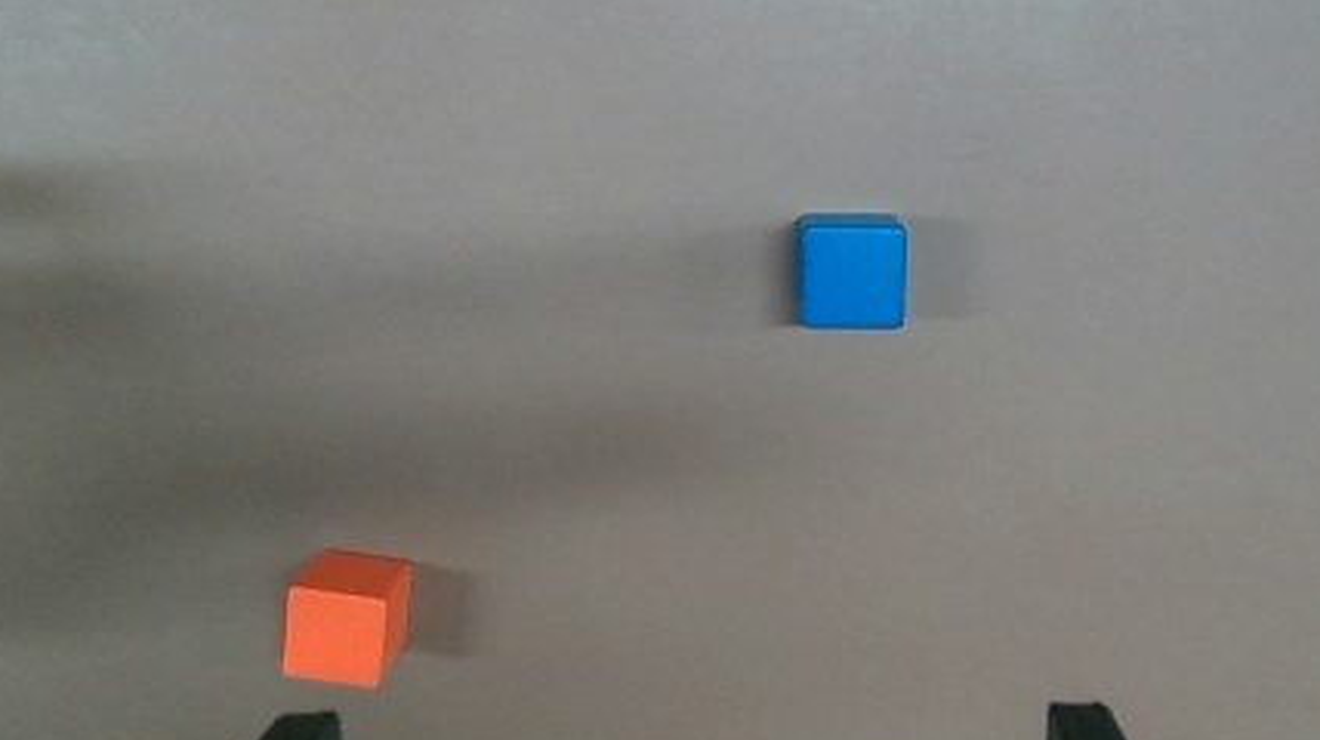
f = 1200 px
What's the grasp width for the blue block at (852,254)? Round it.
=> About 5 centimetres across.
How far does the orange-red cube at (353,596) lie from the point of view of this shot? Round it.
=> About 60 centimetres.
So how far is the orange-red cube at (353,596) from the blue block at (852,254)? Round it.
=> Roughly 31 centimetres in a straight line.
